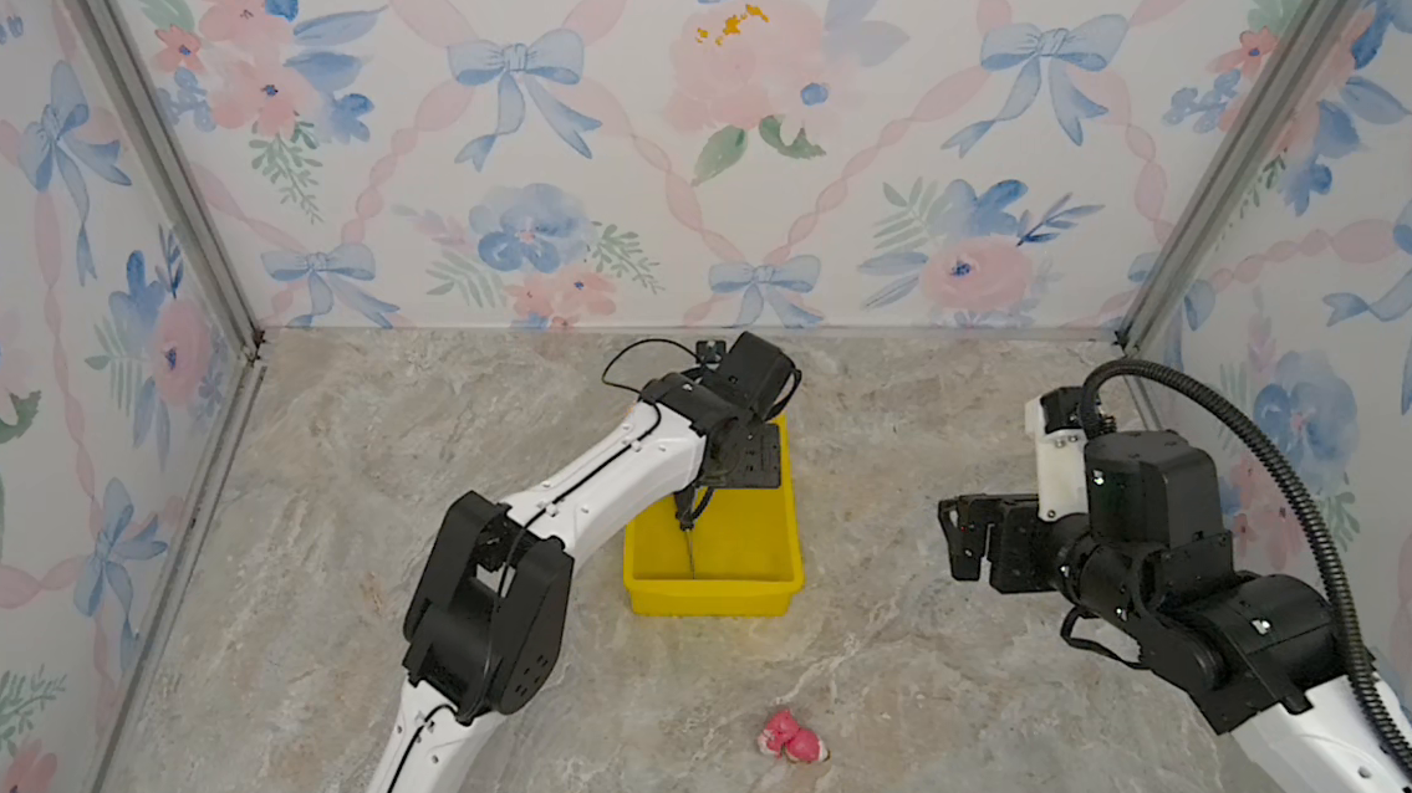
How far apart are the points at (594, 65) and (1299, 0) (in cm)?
69.7
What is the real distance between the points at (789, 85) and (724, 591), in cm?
54.2
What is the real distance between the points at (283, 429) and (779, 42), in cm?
72.1
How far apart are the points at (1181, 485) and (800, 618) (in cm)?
49.7
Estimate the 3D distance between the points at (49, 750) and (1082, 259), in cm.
125.0
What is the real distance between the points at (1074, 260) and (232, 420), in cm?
108.9
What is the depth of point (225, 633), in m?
0.961
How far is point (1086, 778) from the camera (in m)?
0.870
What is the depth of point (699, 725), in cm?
90.1
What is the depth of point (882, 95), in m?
0.997
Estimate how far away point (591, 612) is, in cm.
97.4
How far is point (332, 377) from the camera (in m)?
1.188
